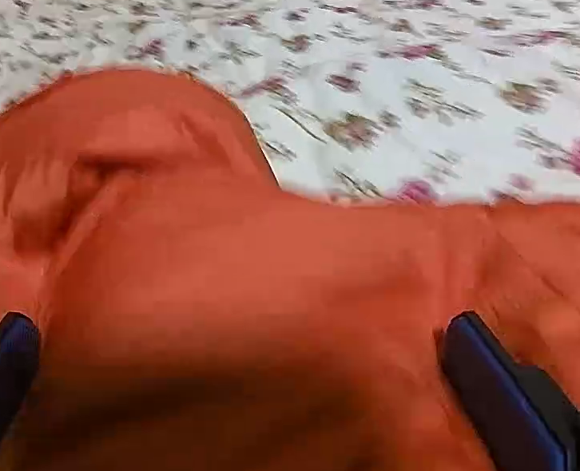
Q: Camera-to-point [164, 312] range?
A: About 9.8 cm.
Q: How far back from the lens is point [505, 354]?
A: About 9.3 cm.
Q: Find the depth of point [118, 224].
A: About 10.9 cm.
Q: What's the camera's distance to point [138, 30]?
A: About 45.5 cm.
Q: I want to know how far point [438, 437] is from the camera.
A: About 9.1 cm.
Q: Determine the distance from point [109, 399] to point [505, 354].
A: About 8.0 cm.
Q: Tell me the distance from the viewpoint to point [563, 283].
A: About 12.6 cm.
